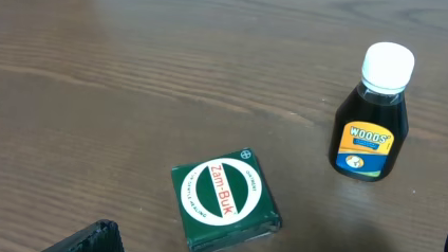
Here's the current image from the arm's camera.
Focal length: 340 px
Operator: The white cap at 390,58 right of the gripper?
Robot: Yep.
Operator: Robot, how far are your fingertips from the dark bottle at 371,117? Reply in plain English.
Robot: Straight-line range from the fingertips to the dark bottle at 371,117: 0.16 m.
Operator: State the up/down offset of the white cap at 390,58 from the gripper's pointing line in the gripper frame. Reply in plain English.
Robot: In the eye-in-hand camera, the up/down gap between the gripper's aim and the white cap at 390,58 is 0.01 m up.
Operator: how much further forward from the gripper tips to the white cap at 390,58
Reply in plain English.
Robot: The approach depth from the fingertips to the white cap at 390,58 is about 0.14 m.
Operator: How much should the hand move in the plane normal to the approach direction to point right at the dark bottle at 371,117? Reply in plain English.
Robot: The sideways and vertical offset from the gripper's axis to the dark bottle at 371,117 is 0.07 m right and 0.03 m down.
